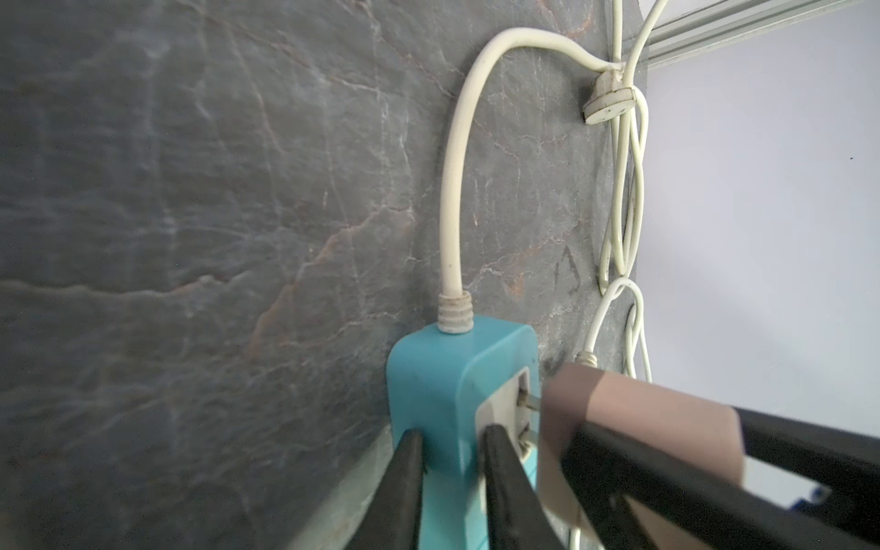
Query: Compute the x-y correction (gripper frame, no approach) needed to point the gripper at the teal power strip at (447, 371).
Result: 1 millimetre to the right, 24 millimetres up
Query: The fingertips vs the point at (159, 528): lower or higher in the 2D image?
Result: higher
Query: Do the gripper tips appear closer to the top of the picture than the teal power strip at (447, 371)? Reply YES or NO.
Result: NO
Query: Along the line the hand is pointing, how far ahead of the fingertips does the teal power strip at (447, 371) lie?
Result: 6 millimetres
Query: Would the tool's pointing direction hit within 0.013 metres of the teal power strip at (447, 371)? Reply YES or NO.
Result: NO
